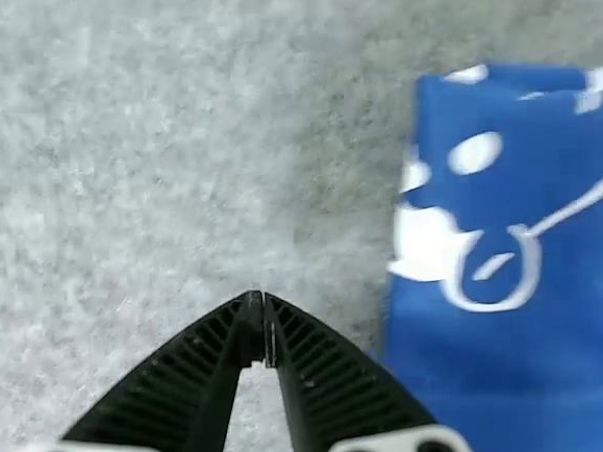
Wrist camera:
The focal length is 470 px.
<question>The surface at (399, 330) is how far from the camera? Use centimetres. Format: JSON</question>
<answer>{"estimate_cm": 15.2}</answer>
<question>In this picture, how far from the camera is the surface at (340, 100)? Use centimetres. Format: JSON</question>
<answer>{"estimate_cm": 13.7}</answer>
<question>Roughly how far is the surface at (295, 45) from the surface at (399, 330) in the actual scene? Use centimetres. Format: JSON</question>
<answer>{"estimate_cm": 9.2}</answer>
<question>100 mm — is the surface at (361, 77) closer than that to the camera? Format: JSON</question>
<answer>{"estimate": false}</answer>
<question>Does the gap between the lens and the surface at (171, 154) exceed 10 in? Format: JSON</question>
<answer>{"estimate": false}</answer>
